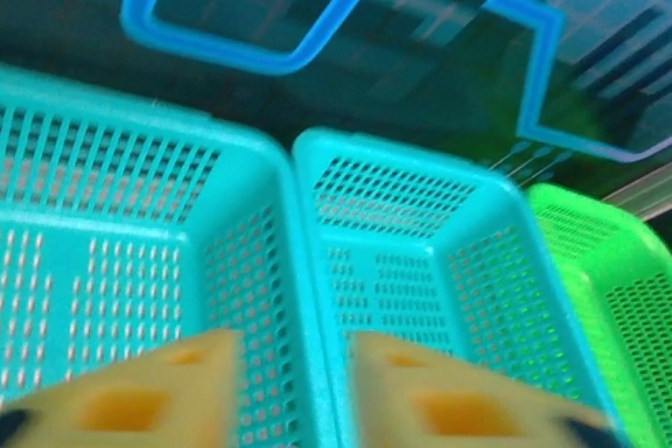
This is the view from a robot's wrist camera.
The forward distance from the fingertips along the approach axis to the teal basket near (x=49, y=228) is 23.9 cm.
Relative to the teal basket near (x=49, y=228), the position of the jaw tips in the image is lower.
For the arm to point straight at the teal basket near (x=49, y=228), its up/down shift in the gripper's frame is 13.7 cm down.
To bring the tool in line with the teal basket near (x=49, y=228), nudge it left.
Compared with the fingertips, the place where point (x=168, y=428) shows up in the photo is lower.
